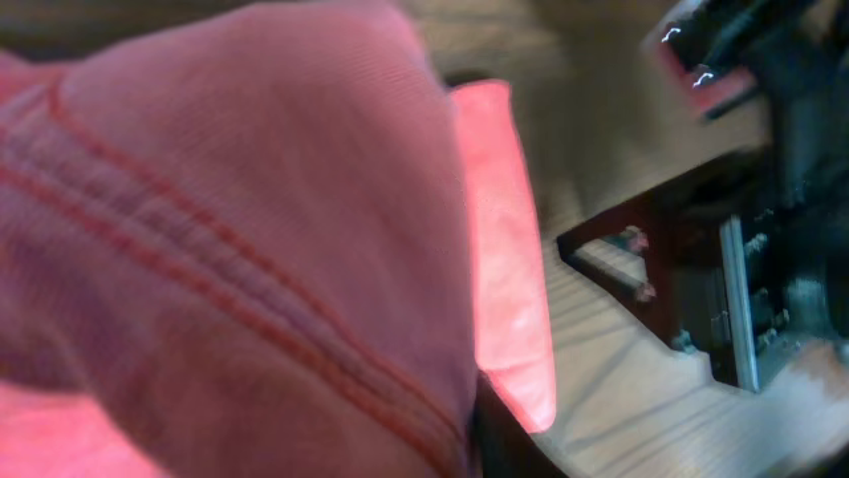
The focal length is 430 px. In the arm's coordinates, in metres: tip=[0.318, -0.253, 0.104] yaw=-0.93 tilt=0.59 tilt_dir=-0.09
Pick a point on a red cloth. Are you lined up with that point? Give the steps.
Red cloth: pixel (236, 263)
Going straight down, the gripper lands at: (423, 392)
Error right in the picture ≈ -0.038 m
Error up in the picture ≈ 0.024 m
Picture right, in the arm's axes = (cos(yaw), sin(yaw)) = (cos(-0.93), sin(-0.93)) = (0.598, -0.802)
Picture up, in the arm's axes = (-sin(yaw), cos(yaw)) = (0.802, 0.598)
Move = error right × picture right + error up × picture up = -0.038 × (0.598, -0.802) + 0.024 × (0.802, 0.598) = (-0.003, 0.045) m
Target = tip + move = (0.318, -0.253) + (-0.003, 0.045) = (0.315, -0.208) m
Distance to move = √((-0.003)² + 0.045²) = 0.045 m
Lined up (within 0.02 m)? 0.045 ≥ 0.02, so no
